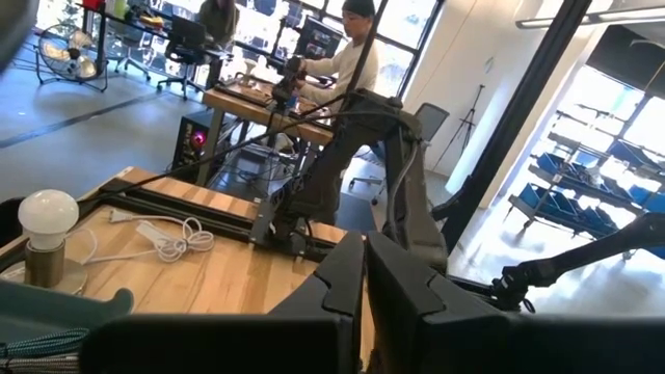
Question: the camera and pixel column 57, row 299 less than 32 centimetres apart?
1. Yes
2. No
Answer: 2.

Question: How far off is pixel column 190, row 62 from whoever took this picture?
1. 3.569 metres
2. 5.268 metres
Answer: 1.

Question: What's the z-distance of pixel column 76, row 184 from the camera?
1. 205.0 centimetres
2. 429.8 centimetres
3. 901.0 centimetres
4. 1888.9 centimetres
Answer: 1.

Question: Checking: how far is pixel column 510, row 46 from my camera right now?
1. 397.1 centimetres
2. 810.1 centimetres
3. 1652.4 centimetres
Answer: 1.

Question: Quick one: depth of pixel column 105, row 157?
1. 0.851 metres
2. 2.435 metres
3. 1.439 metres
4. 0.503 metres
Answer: 2.

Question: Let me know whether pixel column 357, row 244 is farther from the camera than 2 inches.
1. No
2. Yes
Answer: 2.

